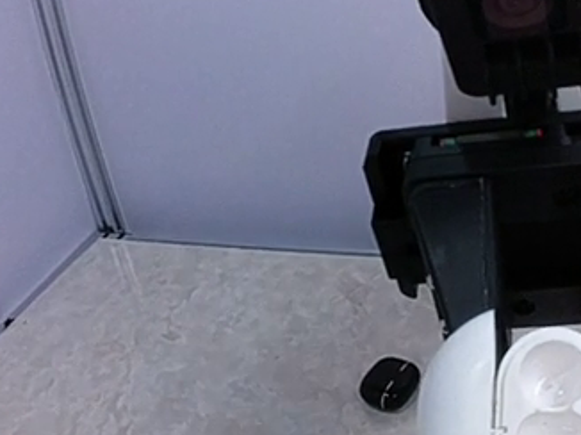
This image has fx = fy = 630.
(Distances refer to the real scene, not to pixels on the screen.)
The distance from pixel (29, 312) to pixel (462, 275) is 0.727 metres.
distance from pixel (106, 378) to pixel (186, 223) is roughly 0.350 metres
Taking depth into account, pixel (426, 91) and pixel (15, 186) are 0.548 metres apart.
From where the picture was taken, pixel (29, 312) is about 0.757 metres away.
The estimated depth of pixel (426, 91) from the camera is 0.696 metres.
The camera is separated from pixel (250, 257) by 0.790 metres.
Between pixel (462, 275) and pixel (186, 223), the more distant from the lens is pixel (186, 223).
